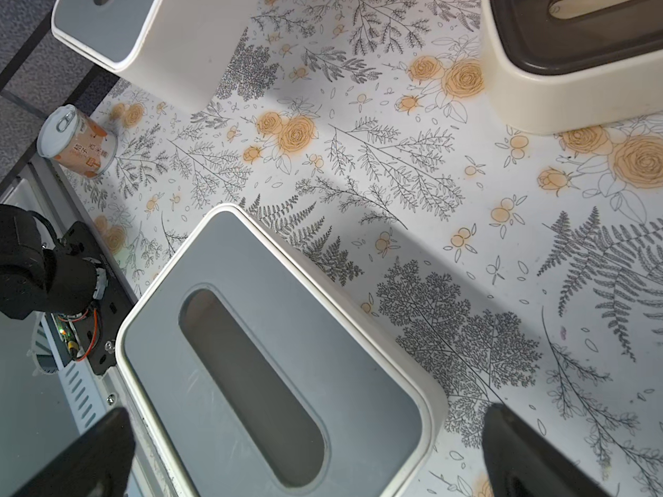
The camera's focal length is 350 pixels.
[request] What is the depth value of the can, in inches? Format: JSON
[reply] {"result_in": 18.1}
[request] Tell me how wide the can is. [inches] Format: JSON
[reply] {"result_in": 2.6}
